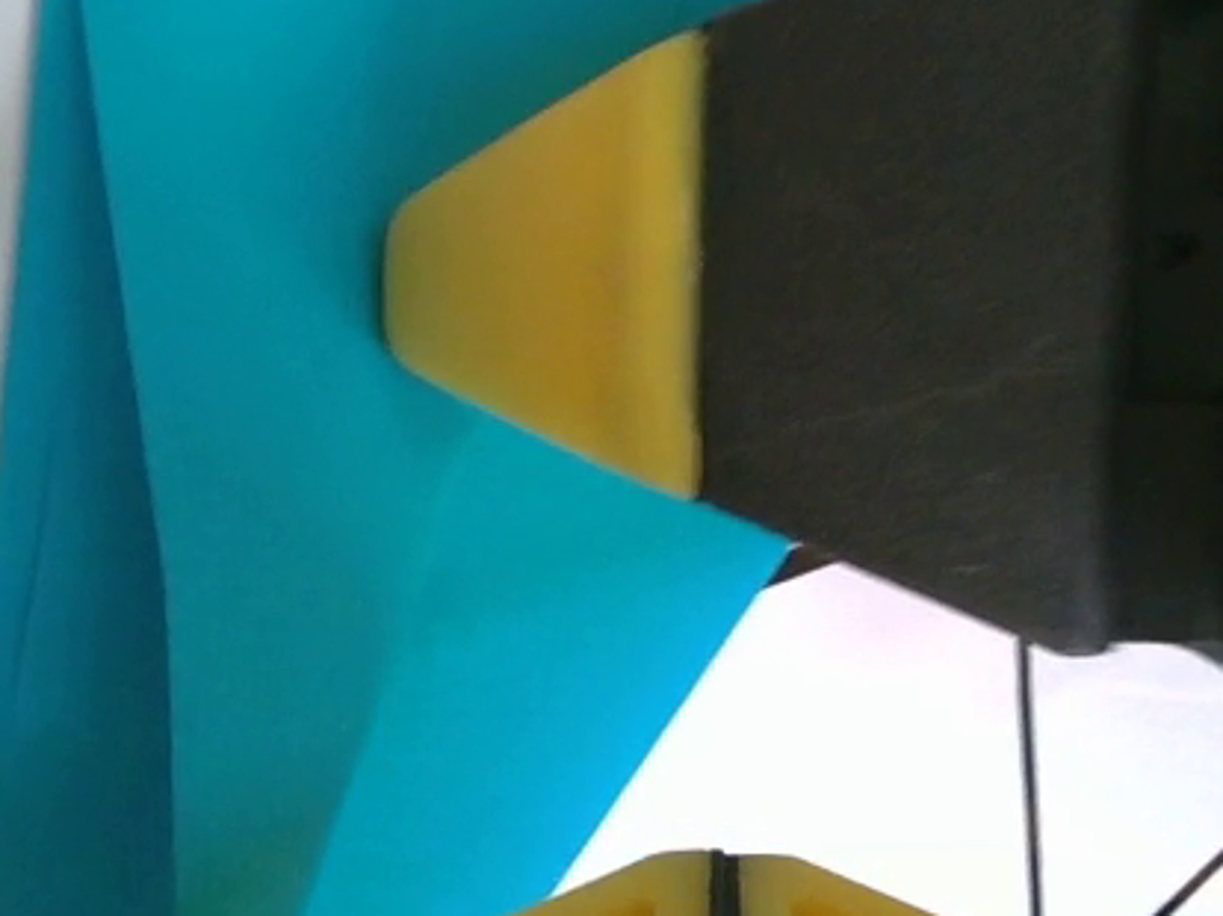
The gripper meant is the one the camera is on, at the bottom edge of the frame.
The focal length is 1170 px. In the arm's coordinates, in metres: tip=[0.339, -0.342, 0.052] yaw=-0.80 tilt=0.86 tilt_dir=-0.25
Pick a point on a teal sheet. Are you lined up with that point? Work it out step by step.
Teal sheet: at (441, 630)
Where the gripper would land if it went straight down: (454, 794)
Error right in the image ≈ -0.001 m
Error up in the image ≈ 0.018 m
Image right, in the arm's axes = (cos(yaw), sin(yaw)) = (cos(-0.80), sin(-0.80)) = (0.697, -0.717)
Image up, in the arm's axes = (-sin(yaw), cos(yaw)) = (0.717, 0.697)
Move = error right * image right + error up * image up = -0.001 * (0.697, -0.717) + 0.018 * (0.717, 0.697) = (0.012, 0.013) m
Target = tip + move = (0.339, -0.342) + (0.012, 0.013) = (0.351, -0.329) m
Distance to move = sqrt(0.012^2 + 0.013^2) = 0.018 m
Lined up (within 0.02 m)? 0.018 < 0.02, so yes
